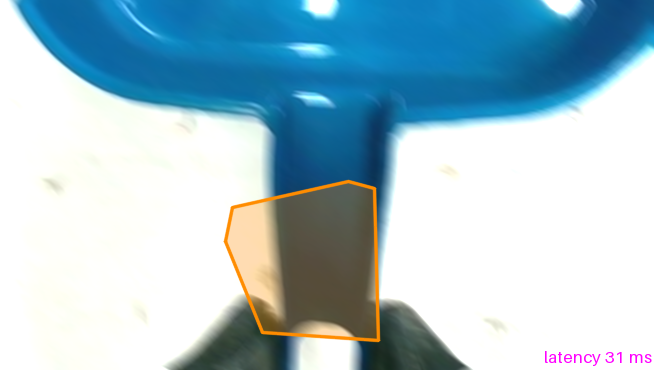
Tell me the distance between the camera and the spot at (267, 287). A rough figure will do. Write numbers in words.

Twenty-three centimetres.

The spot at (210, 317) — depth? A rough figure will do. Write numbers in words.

Twenty-three centimetres.

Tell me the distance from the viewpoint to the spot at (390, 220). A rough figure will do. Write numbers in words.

Twenty-two centimetres.

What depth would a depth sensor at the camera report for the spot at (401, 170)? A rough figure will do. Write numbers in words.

Twenty-one centimetres.

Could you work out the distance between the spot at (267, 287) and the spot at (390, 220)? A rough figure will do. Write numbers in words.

Five centimetres.

